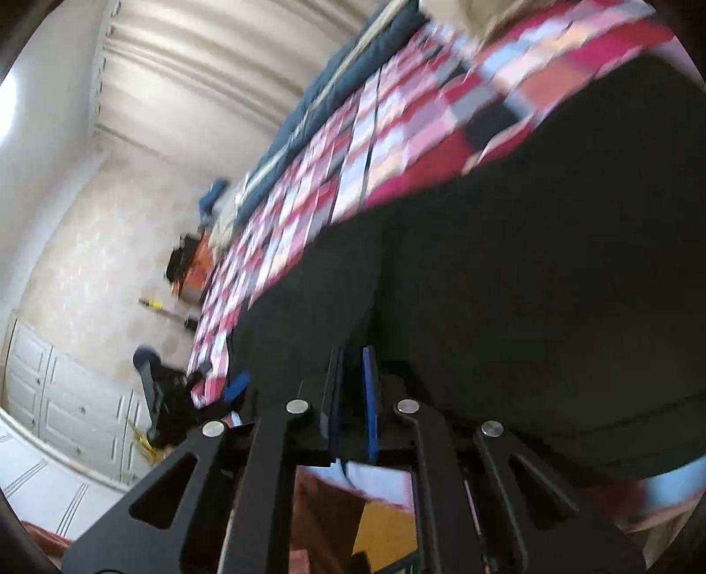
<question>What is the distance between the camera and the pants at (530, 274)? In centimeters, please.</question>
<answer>Roughly 10.5 centimeters.</answer>
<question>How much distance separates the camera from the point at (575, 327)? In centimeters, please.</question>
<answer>Roughly 8.1 centimeters.</answer>
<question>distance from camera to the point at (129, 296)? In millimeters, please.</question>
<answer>Roughly 1721 millimeters.</answer>
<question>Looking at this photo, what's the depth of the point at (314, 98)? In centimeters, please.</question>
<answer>Roughly 80.5 centimeters.</answer>
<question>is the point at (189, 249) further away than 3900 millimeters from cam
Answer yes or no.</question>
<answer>No.</answer>
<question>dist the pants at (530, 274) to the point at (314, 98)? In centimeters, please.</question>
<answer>Roughly 99.1 centimeters.</answer>
